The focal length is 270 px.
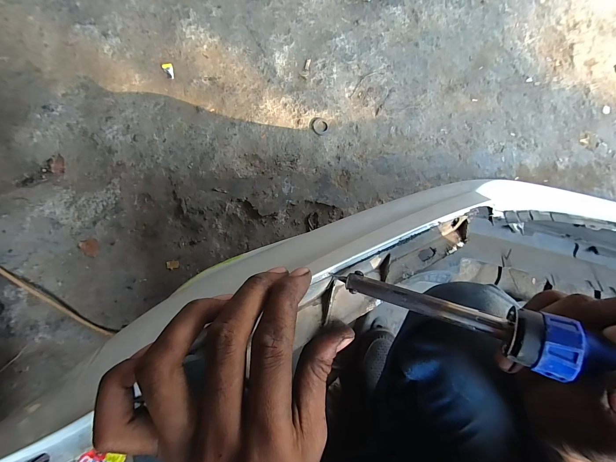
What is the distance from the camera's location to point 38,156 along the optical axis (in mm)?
654

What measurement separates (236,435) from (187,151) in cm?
67.0

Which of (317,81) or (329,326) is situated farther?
(317,81)

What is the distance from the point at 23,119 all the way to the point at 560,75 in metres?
1.433

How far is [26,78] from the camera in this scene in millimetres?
673

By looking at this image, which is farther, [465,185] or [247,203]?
[247,203]

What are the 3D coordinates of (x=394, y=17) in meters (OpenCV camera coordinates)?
(0.245, -0.606, 0.770)

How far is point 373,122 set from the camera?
0.709 meters

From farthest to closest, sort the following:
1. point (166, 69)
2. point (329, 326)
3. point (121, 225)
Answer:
point (166, 69), point (121, 225), point (329, 326)

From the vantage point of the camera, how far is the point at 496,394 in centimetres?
21.7

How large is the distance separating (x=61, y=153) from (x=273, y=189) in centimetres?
52.8

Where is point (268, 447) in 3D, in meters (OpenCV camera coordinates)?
(-0.017, 0.093, 0.116)

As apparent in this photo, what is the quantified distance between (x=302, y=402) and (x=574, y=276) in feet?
2.738

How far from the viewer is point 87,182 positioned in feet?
2.123

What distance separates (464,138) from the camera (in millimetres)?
712

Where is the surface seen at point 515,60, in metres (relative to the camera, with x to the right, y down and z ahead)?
(0.597, -0.488, 0.779)

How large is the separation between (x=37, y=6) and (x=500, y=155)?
1.262 m

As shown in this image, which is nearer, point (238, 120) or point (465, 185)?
point (465, 185)

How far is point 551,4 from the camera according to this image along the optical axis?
0.816m

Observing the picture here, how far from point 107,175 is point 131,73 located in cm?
28.1

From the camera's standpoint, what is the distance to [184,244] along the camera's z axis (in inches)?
25.37

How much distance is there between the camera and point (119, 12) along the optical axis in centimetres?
72.8

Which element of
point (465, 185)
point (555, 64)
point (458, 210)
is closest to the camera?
point (458, 210)
